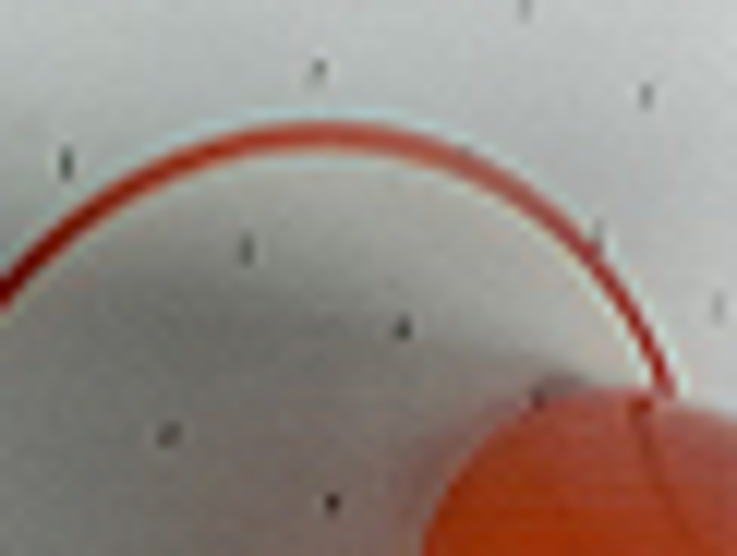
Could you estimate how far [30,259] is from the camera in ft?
0.453

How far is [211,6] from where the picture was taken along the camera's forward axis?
149mm

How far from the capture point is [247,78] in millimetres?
151

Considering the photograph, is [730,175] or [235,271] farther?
[730,175]

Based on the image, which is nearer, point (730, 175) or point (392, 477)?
point (392, 477)

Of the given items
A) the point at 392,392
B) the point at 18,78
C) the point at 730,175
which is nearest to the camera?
the point at 18,78

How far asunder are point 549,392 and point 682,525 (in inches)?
1.87

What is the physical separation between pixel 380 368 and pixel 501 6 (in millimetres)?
58

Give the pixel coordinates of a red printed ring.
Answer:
[175,259]

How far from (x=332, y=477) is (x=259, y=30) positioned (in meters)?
0.064

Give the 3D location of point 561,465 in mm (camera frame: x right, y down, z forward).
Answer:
(26, 25, 150)

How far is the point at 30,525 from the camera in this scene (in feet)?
0.452

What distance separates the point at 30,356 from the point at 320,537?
0.159 ft

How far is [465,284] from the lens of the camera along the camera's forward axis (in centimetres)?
16.5

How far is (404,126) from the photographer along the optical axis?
0.529ft

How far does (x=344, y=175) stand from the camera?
0.515 ft

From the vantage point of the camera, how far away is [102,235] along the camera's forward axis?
142mm

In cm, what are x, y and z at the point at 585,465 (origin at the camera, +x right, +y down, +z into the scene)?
(2.9, 2.5, 14.8)
